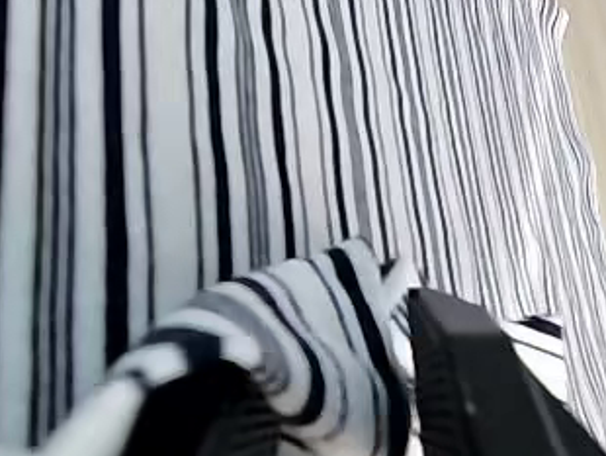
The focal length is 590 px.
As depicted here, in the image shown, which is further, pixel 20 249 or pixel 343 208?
pixel 343 208

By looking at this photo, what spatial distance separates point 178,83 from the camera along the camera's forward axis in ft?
0.39

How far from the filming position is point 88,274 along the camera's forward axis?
95 mm

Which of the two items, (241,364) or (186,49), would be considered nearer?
(241,364)

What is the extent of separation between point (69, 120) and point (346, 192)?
78 mm

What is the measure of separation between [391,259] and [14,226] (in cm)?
10.4

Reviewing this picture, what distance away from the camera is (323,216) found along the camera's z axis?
0.486 ft

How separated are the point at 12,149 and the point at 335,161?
0.09 metres

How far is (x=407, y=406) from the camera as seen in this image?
10.5 centimetres

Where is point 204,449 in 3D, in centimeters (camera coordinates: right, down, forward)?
(-1.1, 2.5, 6.5)

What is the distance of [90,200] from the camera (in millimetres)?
99

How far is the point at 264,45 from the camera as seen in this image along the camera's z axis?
0.14 m

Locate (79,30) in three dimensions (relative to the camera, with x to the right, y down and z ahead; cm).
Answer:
(-4.0, -3.5, 10.6)

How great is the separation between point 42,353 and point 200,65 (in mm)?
68

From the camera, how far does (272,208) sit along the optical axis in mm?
136

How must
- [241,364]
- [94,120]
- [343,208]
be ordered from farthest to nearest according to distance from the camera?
[343,208] → [94,120] → [241,364]

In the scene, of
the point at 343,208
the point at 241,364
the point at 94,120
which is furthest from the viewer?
the point at 343,208

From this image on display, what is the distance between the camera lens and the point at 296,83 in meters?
0.15

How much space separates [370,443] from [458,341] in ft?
0.09

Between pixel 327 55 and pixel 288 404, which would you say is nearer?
pixel 288 404

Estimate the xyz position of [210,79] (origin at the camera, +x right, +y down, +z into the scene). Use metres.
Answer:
(-0.020, -0.031, 0.127)

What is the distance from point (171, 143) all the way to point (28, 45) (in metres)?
0.03

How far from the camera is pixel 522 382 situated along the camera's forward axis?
6.8 centimetres
